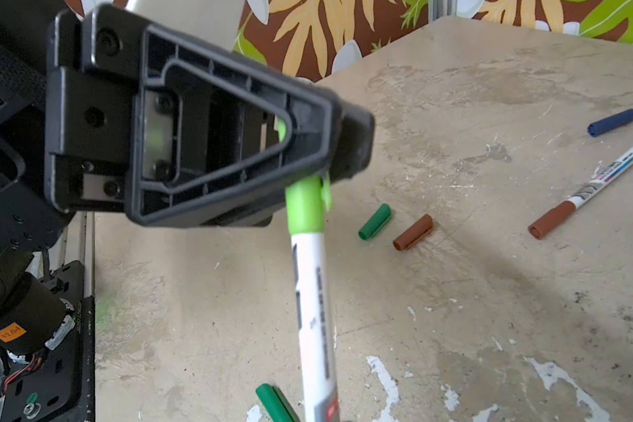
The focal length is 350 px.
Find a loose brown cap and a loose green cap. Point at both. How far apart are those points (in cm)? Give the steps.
Loose brown cap: at (413, 231), depth ≈ 31.8 cm
Loose green cap: at (374, 220), depth ≈ 34.1 cm
Offset in the image plane ≈ 3.1 cm
Depth offset = 34.1 - 31.8 = 2.3 cm
Straight-line distance = √(offset in the image plane² + depth offset²) = √(3.1² + 2.3²) = 3.9 cm
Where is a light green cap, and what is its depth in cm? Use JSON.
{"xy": [305, 202], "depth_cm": 10.2}
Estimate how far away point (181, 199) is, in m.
0.12
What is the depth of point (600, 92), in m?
0.38
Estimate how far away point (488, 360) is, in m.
0.24
